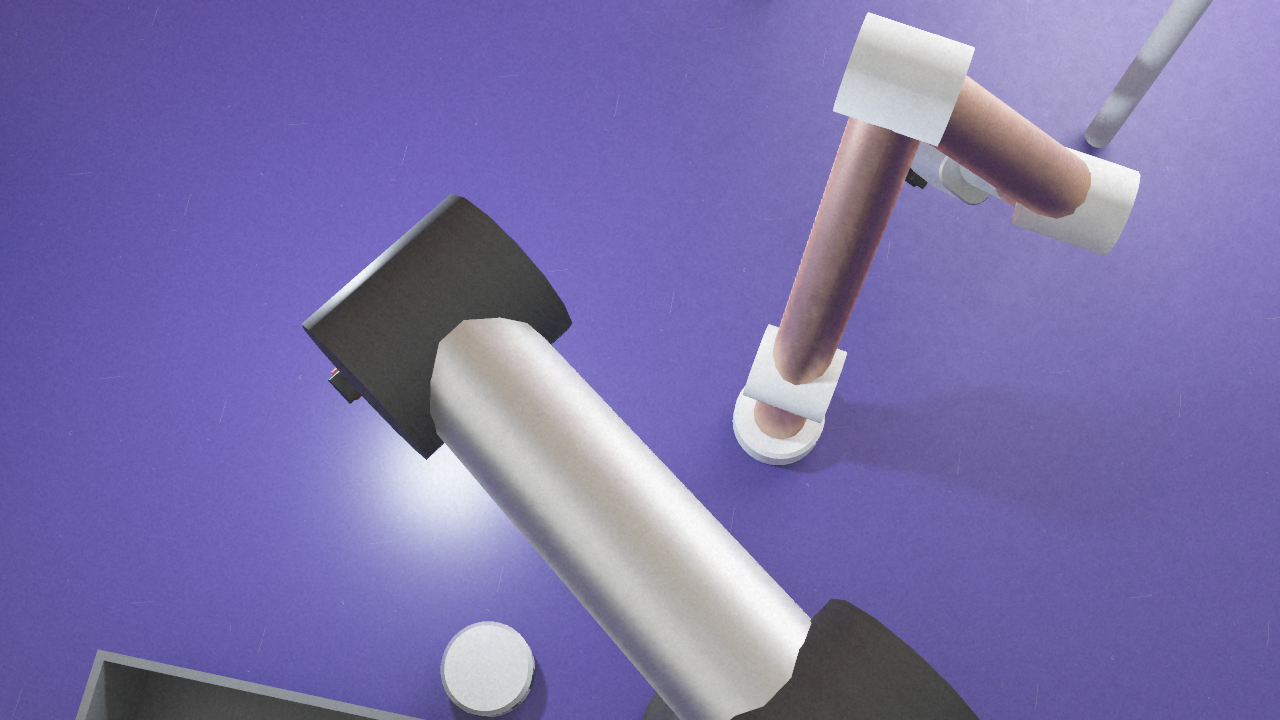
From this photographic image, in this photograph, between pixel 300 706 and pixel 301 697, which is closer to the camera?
pixel 301 697

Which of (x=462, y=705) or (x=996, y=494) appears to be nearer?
(x=462, y=705)

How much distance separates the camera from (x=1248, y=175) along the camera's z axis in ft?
4.705

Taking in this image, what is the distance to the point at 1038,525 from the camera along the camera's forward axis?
4.345 ft

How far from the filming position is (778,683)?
657 millimetres

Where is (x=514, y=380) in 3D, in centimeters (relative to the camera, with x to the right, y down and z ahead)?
(-6.9, 1.1, 75.5)

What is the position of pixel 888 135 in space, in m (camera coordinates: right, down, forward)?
(0.164, -0.148, 0.904)

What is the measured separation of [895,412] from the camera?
135.8 centimetres

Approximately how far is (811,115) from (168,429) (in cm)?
73.5

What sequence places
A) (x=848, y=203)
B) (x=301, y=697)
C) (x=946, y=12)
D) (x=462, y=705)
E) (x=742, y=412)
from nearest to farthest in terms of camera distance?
(x=848, y=203) → (x=301, y=697) → (x=462, y=705) → (x=742, y=412) → (x=946, y=12)

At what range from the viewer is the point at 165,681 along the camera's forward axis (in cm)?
127.9

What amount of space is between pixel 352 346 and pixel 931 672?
35.9cm

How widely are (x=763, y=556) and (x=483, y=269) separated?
0.622m

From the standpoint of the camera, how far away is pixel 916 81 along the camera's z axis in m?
0.863

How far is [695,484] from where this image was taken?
133.7 centimetres

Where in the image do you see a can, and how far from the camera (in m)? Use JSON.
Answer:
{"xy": [487, 669], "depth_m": 1.251}

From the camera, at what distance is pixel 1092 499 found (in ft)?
4.370

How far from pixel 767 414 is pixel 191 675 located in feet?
1.813
